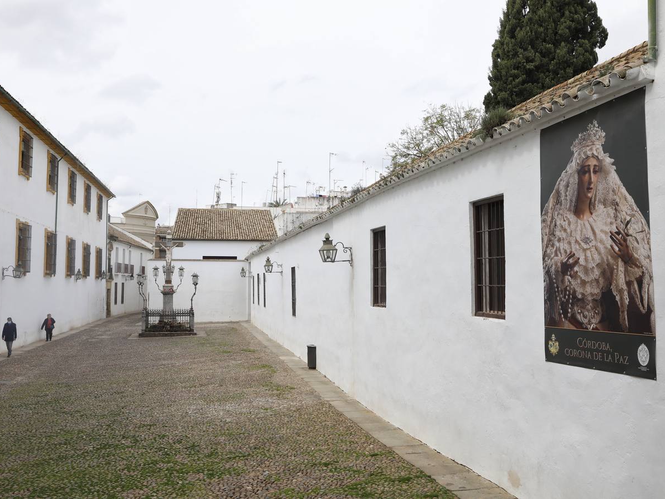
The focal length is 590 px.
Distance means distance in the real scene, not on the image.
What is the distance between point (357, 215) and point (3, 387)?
7367 mm

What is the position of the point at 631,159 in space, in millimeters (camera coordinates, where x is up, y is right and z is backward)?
(574, 1905, -3775)

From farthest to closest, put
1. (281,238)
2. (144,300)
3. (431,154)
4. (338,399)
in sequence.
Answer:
(144,300) > (281,238) > (338,399) > (431,154)

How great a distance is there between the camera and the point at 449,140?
28131 mm

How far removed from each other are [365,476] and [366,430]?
6.25 ft

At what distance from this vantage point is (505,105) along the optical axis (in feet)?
60.2

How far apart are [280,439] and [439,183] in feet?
11.9

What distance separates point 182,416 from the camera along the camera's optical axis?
27.7 ft

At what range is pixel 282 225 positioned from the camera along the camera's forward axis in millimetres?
35380

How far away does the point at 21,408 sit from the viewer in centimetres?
902

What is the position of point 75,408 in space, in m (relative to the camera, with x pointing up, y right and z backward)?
(-2.47, -4.00, -9.02)

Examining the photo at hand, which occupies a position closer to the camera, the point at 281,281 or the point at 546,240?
the point at 546,240

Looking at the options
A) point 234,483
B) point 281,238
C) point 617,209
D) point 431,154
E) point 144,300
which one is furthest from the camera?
point 144,300

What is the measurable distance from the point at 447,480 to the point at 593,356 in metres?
2.12

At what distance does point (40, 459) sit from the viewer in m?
6.27

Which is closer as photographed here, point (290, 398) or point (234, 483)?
point (234, 483)

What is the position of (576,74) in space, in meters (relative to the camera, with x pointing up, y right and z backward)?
(5.38, 7.49, -18.14)

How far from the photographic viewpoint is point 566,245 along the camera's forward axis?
14.4 feet

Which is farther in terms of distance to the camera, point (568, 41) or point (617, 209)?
point (568, 41)

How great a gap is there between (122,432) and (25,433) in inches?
48.6

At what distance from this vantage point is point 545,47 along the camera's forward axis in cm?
1796

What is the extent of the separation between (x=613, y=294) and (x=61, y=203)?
2153 centimetres

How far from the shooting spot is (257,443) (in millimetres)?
6955
